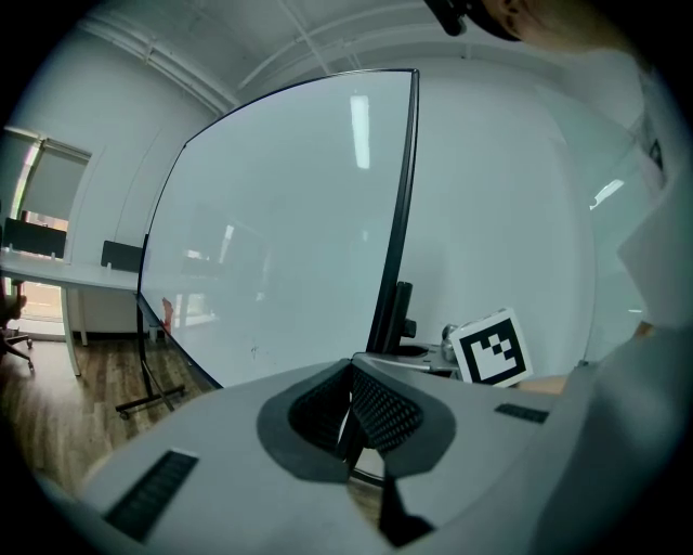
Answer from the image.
| farther from lens, the spot at (329,151) or the spot at (449,308) | the spot at (449,308) |
| farther one between the spot at (432,198) and the spot at (390,140) | the spot at (432,198) |
| the spot at (443,243) observed depth | 64.2 centimetres |
| the spot at (300,234) camera distance | 51.9 centimetres |
| depth of the spot at (218,242) | 53.0 centimetres |
| the spot at (432,198) ↔ the spot at (443,243) distance | 21.5 centimetres |
